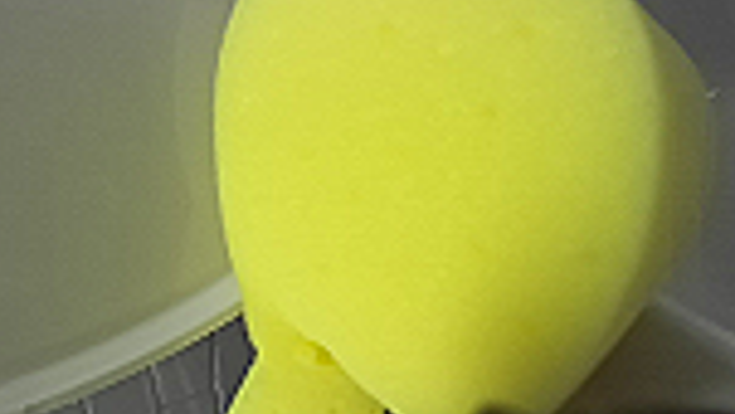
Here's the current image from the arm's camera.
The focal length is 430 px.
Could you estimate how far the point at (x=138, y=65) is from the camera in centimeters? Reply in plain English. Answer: Looks like 16.6 centimeters.
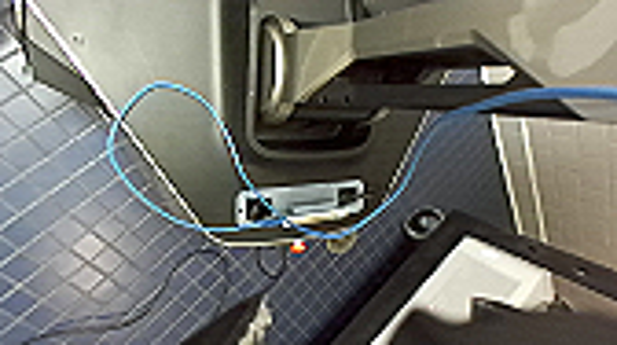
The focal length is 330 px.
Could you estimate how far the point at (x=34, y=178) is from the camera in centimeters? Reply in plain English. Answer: Looks like 57.0 centimeters.
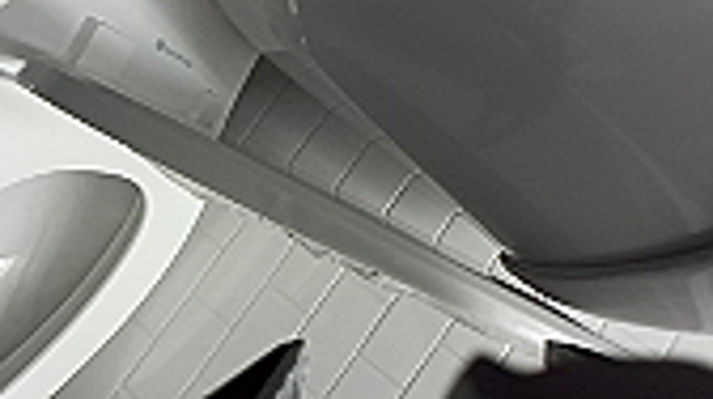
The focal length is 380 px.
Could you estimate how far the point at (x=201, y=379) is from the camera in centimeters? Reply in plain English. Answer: Looks like 54.6 centimeters.
